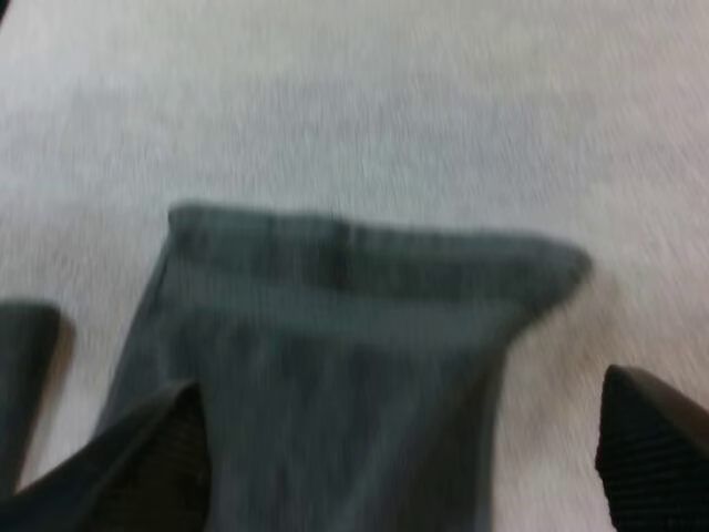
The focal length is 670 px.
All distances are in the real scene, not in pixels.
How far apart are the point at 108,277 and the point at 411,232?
21.5cm

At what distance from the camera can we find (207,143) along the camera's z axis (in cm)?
46.0

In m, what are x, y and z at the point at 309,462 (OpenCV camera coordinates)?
(-0.029, 0.101, 0.367)

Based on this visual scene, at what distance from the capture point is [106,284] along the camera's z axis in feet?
1.501

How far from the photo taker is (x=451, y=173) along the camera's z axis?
0.385 metres

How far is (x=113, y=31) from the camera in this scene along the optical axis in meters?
0.529

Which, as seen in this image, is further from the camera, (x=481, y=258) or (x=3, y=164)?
(x=3, y=164)

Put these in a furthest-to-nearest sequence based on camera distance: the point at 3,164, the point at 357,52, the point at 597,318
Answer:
the point at 3,164 → the point at 357,52 → the point at 597,318

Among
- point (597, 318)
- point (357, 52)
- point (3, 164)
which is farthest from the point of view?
point (3, 164)

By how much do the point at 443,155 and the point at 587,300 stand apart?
0.384ft

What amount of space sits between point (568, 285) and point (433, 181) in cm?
9.8

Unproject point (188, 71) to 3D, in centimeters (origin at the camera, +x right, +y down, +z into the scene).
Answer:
(-12.4, -14.7, 48.6)

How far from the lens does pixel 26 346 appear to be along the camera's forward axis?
44.3 cm

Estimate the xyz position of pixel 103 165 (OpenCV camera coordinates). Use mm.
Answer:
(-187, -80, 491)

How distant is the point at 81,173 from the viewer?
1.631ft

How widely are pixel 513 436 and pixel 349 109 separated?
0.725 ft

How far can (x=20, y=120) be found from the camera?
541mm

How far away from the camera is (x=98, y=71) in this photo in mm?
523

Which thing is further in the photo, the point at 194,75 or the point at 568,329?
the point at 194,75

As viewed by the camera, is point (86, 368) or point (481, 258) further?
point (86, 368)

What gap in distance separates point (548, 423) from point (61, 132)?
41.3 cm

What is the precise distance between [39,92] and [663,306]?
484 millimetres

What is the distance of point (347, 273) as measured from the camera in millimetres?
391
